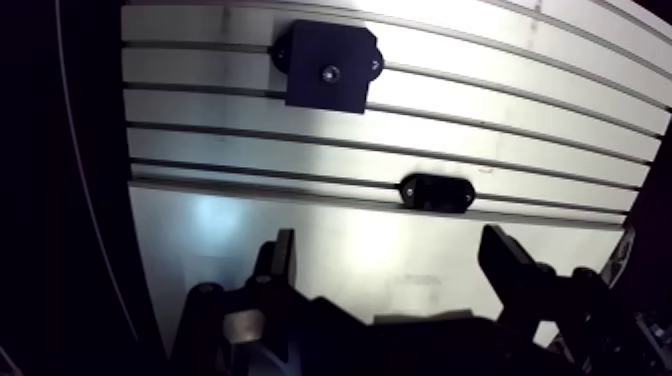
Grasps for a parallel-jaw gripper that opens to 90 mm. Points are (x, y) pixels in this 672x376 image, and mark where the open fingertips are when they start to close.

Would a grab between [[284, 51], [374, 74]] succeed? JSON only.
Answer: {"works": true}

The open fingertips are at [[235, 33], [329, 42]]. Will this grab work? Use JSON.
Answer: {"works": false, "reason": "finger_hits_object"}

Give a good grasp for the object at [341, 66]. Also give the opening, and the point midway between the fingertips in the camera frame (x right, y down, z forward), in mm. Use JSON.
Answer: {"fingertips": [[282, 60], [375, 71]], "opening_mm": 90, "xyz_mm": [8, -120, 350]}

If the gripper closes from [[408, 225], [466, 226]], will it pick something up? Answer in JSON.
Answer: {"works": false, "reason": "misses"}

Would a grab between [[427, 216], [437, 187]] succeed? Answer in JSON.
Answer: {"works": true}

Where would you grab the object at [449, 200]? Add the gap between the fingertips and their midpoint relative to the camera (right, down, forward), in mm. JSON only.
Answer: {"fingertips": [[412, 203], [472, 201]], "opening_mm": 85, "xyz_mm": [156, 14, 476]}

